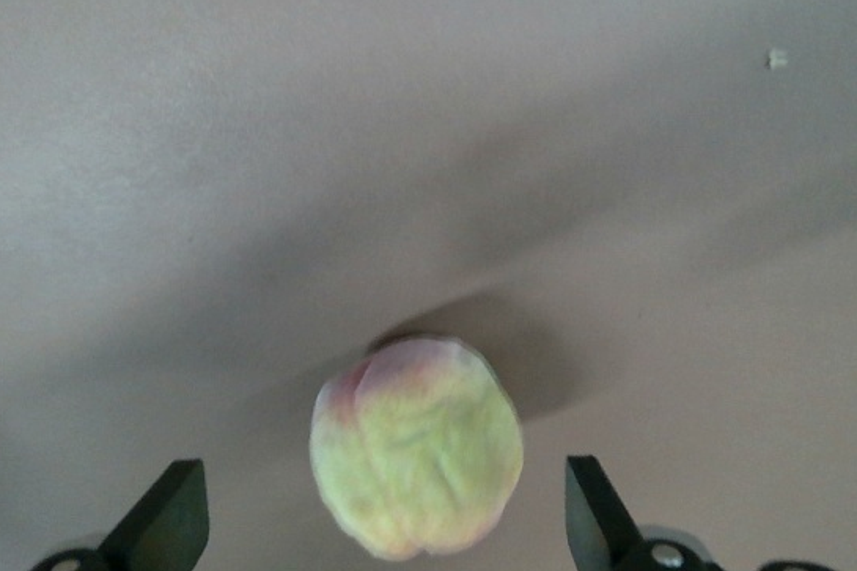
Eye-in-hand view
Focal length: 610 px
- How broad is the peach? No need to be exact.
- 72 millimetres, roughly.
